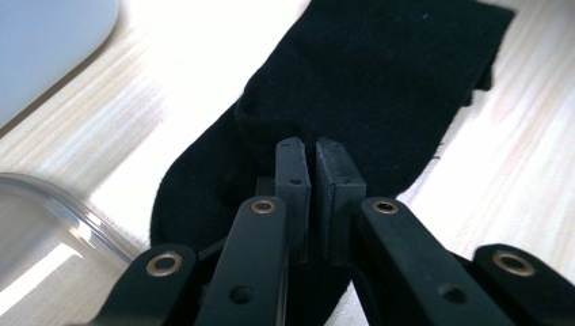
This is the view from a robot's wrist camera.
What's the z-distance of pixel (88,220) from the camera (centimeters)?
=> Estimated at 11.2 cm.
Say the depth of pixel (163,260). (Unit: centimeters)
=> The depth is 6.0 cm.
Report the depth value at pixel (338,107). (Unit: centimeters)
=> 12.4 cm.
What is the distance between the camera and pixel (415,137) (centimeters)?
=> Roughly 12.3 cm.
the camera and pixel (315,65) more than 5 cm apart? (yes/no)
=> yes
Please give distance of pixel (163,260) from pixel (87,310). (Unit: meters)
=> It comes to 0.071 m.
